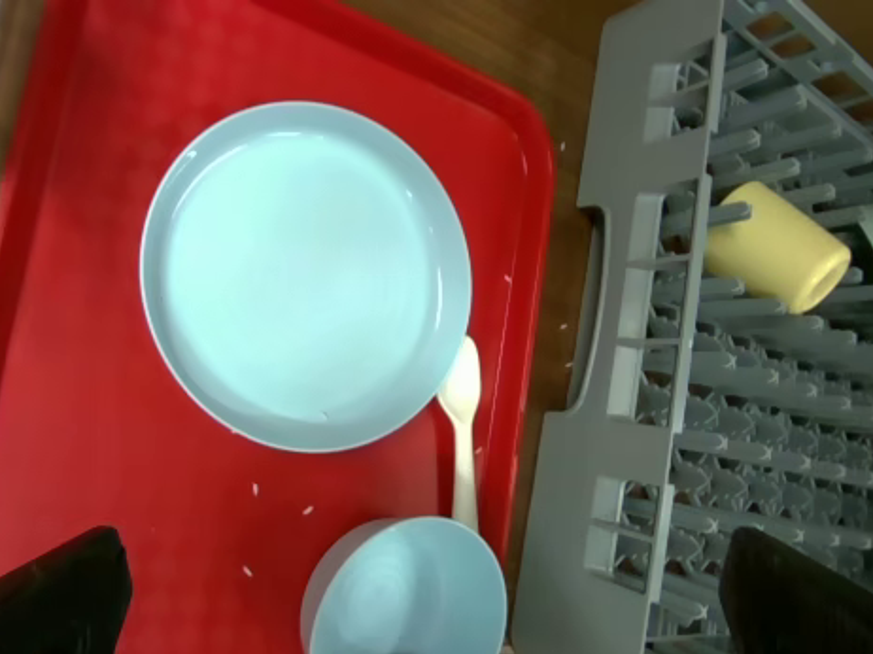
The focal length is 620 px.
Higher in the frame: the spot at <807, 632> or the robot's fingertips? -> The robot's fingertips
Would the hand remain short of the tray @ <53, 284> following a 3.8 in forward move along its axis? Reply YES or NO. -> YES
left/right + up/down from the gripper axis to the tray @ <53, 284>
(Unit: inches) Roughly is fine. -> Left: 7 in, then down: 1 in
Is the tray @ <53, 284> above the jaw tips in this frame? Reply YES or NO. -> YES
